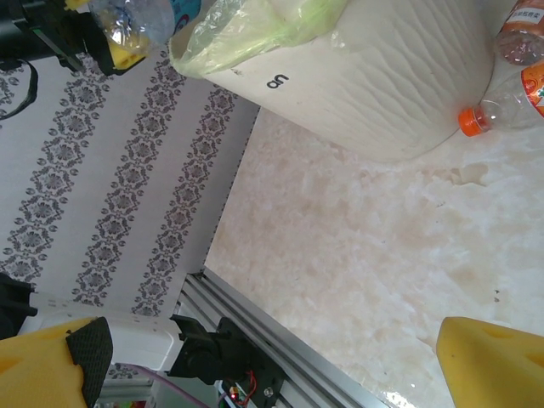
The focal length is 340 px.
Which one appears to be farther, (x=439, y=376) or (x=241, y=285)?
(x=241, y=285)

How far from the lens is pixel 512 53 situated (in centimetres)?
34.9

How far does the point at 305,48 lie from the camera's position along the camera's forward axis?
26.9 cm

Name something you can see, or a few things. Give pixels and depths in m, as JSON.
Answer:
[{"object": "yellowish bag liner", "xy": [246, 30], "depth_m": 0.247}]

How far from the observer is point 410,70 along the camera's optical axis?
0.315 m

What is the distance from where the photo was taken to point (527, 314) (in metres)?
0.300

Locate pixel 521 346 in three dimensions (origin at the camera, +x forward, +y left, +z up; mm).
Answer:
(72, -54, -30)

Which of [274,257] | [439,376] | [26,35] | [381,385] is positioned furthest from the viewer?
[274,257]

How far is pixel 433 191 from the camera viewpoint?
40.4 centimetres

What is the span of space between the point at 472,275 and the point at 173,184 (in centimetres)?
62.6

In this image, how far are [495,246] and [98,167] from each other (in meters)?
0.687

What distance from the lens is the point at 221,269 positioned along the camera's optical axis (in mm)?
719

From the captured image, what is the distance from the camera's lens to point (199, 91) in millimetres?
772

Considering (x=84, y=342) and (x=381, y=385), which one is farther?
(x=381, y=385)

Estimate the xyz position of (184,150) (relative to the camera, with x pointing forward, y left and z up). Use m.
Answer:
(0.777, 0.205, 0.134)

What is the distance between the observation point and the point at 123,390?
2.487 feet

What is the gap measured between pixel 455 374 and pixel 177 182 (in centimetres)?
75.2

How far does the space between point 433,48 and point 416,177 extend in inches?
6.45
